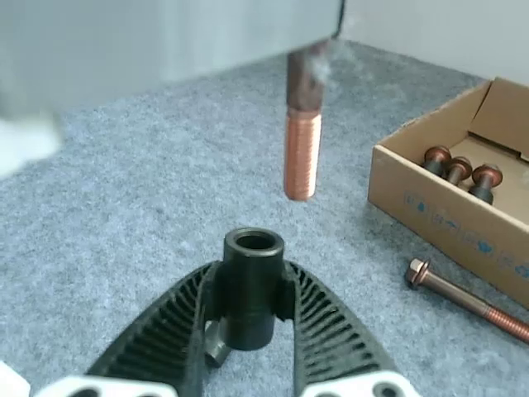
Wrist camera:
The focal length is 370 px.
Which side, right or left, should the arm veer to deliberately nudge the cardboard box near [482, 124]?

right

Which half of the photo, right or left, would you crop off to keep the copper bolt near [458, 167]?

left

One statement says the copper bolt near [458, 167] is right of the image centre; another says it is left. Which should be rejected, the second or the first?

the second

